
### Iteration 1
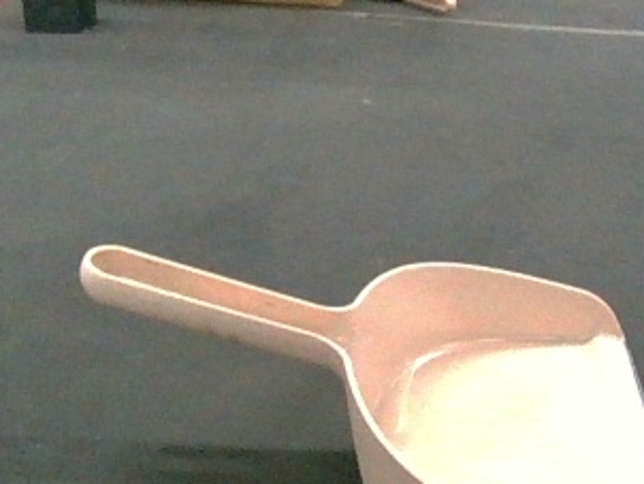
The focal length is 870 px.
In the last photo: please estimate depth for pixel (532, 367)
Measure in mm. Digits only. 483

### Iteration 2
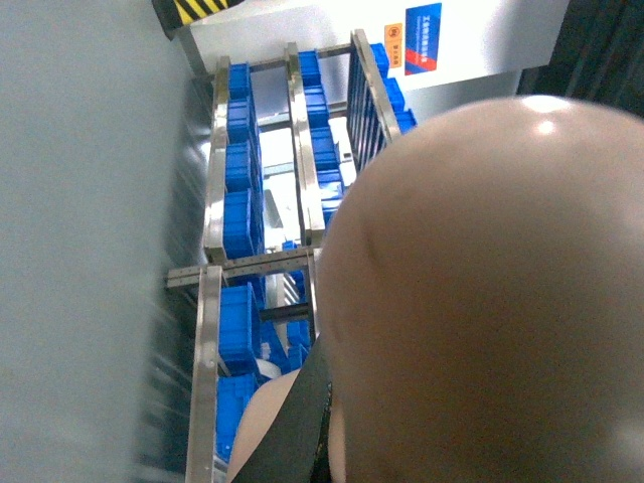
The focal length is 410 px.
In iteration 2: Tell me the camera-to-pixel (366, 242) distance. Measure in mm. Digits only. 61
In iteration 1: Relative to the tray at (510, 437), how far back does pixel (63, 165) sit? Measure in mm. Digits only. 430
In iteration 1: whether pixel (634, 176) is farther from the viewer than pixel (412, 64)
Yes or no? no
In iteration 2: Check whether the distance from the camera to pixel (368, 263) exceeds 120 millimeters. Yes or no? no
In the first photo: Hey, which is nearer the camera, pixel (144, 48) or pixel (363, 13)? pixel (144, 48)
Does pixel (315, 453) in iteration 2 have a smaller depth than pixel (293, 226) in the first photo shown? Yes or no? yes
